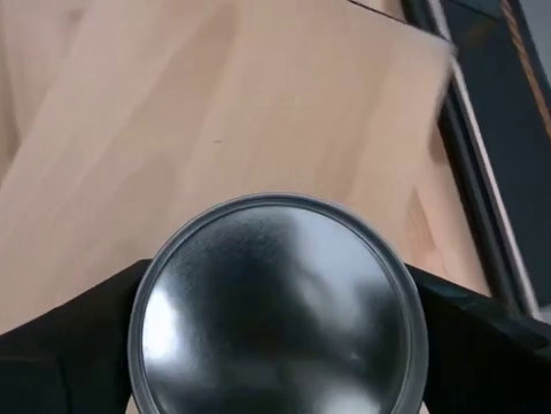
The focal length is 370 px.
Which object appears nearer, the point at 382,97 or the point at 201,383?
the point at 201,383

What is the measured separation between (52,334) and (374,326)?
2.57 inches

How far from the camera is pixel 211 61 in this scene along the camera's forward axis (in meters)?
0.198

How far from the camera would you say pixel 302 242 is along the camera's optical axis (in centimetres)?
8.8

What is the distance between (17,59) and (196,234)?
34.7cm

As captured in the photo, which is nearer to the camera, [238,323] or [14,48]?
[238,323]

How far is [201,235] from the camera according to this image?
0.281 feet

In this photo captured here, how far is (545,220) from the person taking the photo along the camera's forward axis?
1.230ft

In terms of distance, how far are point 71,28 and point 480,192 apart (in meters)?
0.408

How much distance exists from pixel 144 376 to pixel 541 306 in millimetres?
390

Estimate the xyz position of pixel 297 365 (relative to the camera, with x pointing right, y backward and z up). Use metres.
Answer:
(0.005, -0.081, -0.034)

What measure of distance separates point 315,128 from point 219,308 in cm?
14.2

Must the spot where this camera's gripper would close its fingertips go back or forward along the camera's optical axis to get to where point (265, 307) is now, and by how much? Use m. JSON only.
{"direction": "back", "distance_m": 0.026}

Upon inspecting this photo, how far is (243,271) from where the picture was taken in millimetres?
85

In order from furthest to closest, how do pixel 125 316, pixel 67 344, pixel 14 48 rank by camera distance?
pixel 14 48, pixel 125 316, pixel 67 344

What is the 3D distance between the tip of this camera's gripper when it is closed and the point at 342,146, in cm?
11.4

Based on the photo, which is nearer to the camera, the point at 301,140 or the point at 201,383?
the point at 201,383

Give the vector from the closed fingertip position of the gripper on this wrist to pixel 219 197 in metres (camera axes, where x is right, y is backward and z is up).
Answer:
(-0.028, -0.079, 0.024)

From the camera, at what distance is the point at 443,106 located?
14.77 inches

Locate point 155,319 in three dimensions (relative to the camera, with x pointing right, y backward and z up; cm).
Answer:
(-2.6, -7.9, -2.5)

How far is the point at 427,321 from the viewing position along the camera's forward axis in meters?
0.088

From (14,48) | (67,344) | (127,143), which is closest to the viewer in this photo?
(67,344)

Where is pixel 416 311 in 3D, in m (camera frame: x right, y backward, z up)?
(0.032, -0.088, -0.024)

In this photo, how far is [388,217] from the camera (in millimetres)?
204

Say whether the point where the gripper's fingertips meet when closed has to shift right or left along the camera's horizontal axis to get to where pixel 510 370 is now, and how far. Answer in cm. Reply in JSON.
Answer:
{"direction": "right", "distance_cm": 4.0}

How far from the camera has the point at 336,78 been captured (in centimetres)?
21.0

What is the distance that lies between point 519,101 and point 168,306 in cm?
42.9
